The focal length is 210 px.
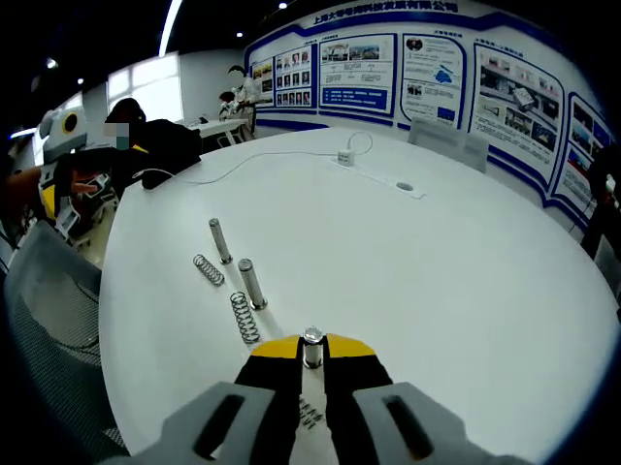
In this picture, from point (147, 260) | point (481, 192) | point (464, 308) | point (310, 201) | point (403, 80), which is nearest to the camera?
point (464, 308)

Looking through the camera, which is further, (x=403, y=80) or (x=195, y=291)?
(x=403, y=80)

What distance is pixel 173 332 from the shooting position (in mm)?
152

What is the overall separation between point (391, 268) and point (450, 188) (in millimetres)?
376

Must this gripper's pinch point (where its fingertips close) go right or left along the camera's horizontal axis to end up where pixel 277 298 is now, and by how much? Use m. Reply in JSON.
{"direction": "left", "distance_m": 0.041}

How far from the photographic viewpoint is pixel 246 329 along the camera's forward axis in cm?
16.6

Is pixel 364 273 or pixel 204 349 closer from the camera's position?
pixel 204 349

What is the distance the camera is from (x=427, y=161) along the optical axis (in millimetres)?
614

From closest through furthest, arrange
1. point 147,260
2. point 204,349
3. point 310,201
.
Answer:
point 204,349 → point 147,260 → point 310,201

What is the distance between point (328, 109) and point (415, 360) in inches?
118.18

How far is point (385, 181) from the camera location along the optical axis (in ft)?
1.41

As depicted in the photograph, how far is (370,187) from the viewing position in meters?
0.40

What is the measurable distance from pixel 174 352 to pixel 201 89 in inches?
191.16

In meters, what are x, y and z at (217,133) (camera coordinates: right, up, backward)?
(-1.005, 1.115, -1.755)

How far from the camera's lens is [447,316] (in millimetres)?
171

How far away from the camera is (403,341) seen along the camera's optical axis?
0.511 ft

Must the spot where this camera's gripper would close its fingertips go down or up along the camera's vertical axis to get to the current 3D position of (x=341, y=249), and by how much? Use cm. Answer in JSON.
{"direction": "up", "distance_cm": 5.0}

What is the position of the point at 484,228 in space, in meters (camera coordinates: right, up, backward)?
(0.336, 0.023, -0.300)

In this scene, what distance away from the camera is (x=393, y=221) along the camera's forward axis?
0.30 m

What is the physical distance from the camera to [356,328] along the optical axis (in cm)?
16.9

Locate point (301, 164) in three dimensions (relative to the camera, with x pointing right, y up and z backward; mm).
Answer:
(-34, 197, -506)

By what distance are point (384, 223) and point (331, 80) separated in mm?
2784

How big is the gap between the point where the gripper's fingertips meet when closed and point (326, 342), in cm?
2.6

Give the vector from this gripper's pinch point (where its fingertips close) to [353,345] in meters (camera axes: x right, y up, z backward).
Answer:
(0.016, 0.009, 0.034)

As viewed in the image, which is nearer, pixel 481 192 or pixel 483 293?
pixel 483 293

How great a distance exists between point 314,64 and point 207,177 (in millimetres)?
2890

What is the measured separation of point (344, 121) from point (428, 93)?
1.22m
